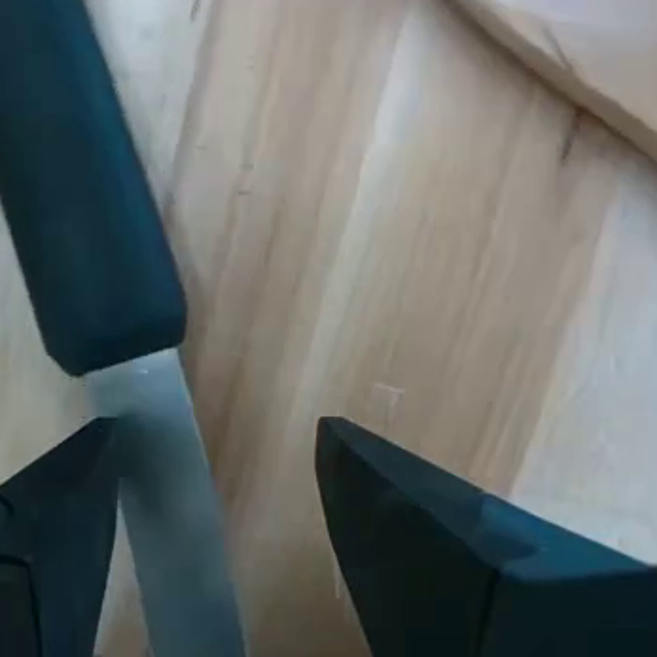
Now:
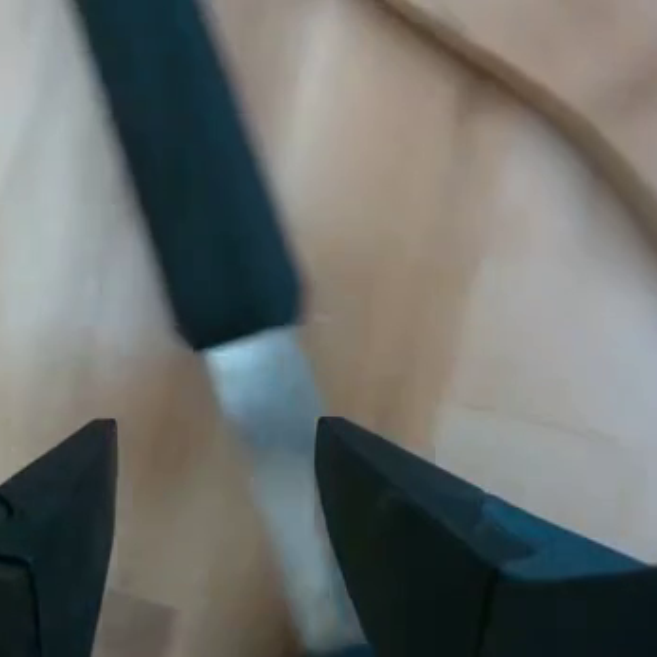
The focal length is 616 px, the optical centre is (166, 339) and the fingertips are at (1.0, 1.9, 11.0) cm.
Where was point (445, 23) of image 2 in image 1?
[553, 60]
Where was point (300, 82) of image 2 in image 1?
[373, 116]
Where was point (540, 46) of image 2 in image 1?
out of view
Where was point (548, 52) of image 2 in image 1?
out of view
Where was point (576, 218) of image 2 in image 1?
out of view
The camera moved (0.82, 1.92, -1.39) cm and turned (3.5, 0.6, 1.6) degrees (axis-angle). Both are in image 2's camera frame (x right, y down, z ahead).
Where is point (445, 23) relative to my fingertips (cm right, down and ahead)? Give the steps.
Same point in image 1: (553, 60)
Lens distortion: small
Corrected for the turn = (553, 60) rotated by (-3.5, -0.6, -1.6) degrees = (527, 96)
Parallax in x = 527 - 445 = 82 px
Pixels from centre = 527 - 166 = 361 px
Depth = (focal length * move right - pixels from centre * move ahead) / parallax = (616 * 0.82 - 361 * (-1.39)) / 82 = (505.12 - (-501.79)) / 82 = 1006.91 / 82 = 12.3 cm
Right of the camera = (x - centre x) * depth / focal length = (445 - 166) * 12.3 / 616 = 5.6 cm
Down from the camera = (y - centre y) * depth / focal length = (23 - 339) * 12.3 / 616 = -6.3 cm
Offset = (right, down, depth) - fingertips = (5.6, -6.3, 12.3) - (1.0, 1.9, 11.0) = (4.6, -8.2, 1.3) cm
Would the fingertips close on that exact spot? no
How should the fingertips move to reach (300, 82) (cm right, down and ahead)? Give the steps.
Same point in image 1: (373, 116)
Lens distortion: small
Corrected for the turn = (373, 116) rotated by (-3.5, -0.6, -1.6) degrees = (356, 153)
Parallax in y = 153 - 82 = 71 px
Pixels from centre = 153 - 339 = -186 px
Depth = (focal length * move down - pixels from centre * move ahead) / parallax = (616 * 1.92 - (-186) * (-1.39)) / 71 = (1182.72 - 258.54) / 71 = 924.18 / 71 = 13.0 cm
Right of the camera = (x - centre x) * depth / focal length = (300 - 166) * 13.0 / 616 = 2.8 cm
Down from the camera = (y - centre y) * depth / focal length = (82 - 339) * 13.0 / 616 = -5.4 cm
Offset = (right, down, depth) - fingertips = (2.8, -5.4, 13.0) - (1.0, 1.9, 11.0) = (1.8, -7.3, 2.0) cm
Would the fingertips close on that exact spot? no
